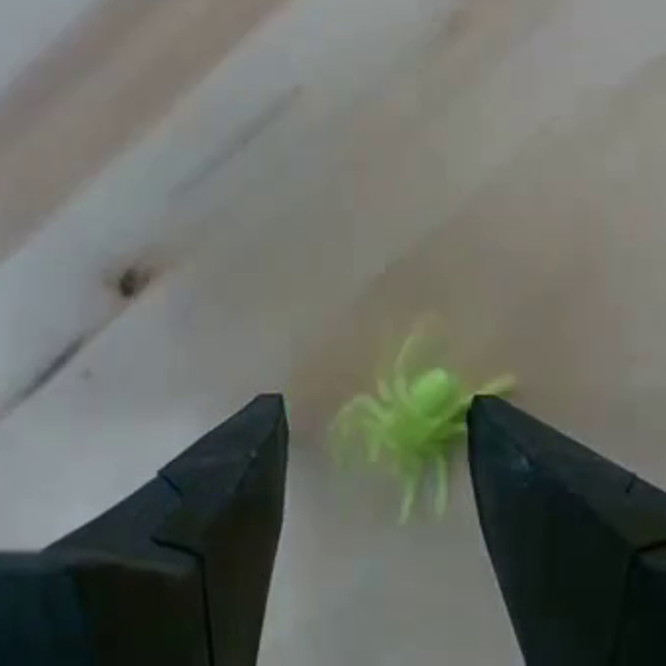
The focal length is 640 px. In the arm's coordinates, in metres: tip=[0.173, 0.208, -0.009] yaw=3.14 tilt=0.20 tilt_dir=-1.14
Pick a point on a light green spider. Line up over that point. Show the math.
Light green spider: pixel (407, 421)
Spot straight below the gripper: (385, 422)
Error right in the picture: about 0.004 m
Error up in the picture: about 0.000 m
Picture right, in the arm's axes = (cos(yaw), sin(yaw)) = (cos(3.14), sin(3.14)) = (-1.000, 0.002)
Picture up, in the arm's axes = (-sin(yaw), cos(yaw)) = (-0.002, -1.000)
Move = error right * picture right + error up * picture up = 0.004 * (-1.000, 0.002) + 0.000 * (-0.002, -1.000) = (-0.004, 0.000) m
New position = tip + move = (0.173, 0.208) + (-0.004, 0.000) = (0.169, 0.208) m
Distance to move = sqrt((-0.004)^2 + 0.000^2) = 0.004 m
Lined up already (within 0.02 m)? 0.004 < 0.02, so yes
